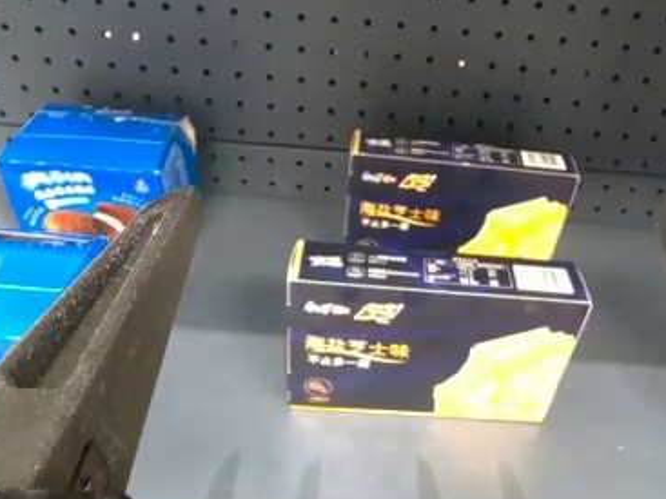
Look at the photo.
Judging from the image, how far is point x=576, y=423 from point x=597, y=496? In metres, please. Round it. About 0.05 metres, straight-line.
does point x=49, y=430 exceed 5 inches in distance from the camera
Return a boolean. false
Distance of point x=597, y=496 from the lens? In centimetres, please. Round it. Approximately 32 centimetres.
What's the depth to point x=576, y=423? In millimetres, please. Estimated at 362 millimetres.
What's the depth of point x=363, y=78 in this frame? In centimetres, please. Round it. Around 51 centimetres.
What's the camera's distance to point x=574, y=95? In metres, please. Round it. The depth is 0.50 metres.
